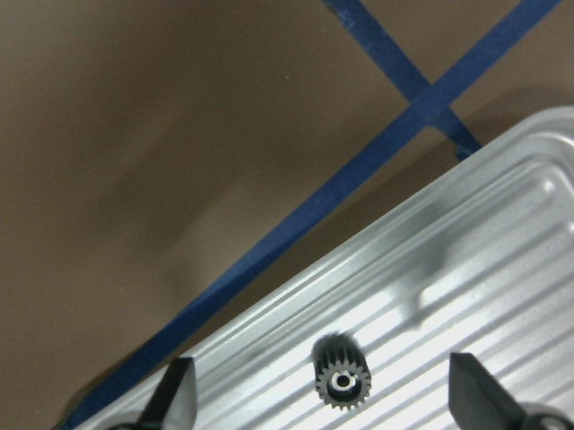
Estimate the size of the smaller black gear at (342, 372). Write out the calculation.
True size ≈ 2.8 cm
Opposite edges: (339, 334), (345, 407)
Apparent size = √((345 − 339)² + (407 − 334)²) = 73 px
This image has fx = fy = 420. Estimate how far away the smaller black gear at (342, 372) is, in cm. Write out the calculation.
Depth = focal length × true size / apparent size = 420 × 2.8 / 73 = 16.1 cm
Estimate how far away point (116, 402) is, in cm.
17.7
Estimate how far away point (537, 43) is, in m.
0.151
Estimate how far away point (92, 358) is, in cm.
17.6
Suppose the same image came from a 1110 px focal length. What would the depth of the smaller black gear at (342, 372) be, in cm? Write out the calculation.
Depth = focal length × true size / apparent size = 1110 × 2.8 / 73 = 42.6 cm
